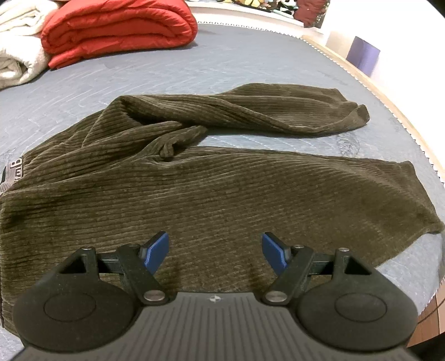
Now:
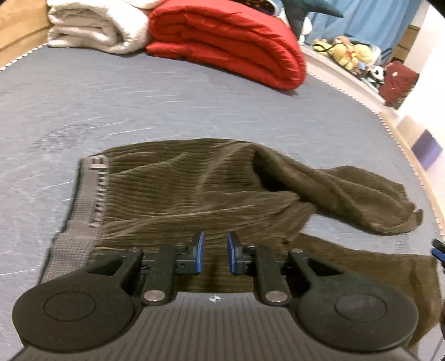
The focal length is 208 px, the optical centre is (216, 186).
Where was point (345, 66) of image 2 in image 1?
[251, 4]
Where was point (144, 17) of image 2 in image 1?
[38, 40]
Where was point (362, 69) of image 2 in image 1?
[270, 2]
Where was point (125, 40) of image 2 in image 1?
[28, 67]
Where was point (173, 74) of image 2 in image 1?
[73, 77]
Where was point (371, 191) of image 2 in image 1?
[285, 99]
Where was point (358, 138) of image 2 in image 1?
[273, 62]
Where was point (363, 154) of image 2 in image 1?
[280, 73]
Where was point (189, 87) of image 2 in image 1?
[86, 81]
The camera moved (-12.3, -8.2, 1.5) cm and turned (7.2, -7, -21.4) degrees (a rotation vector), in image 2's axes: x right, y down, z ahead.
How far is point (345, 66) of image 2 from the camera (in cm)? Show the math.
Match in image 1: (251, 4)
Lens distortion: too large to triangulate
Depth by eye ≈ 109.9 cm
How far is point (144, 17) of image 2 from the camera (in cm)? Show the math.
Match in image 1: (38, 40)
Lens distortion: too large to triangulate
Depth by eye ≈ 53.9 cm
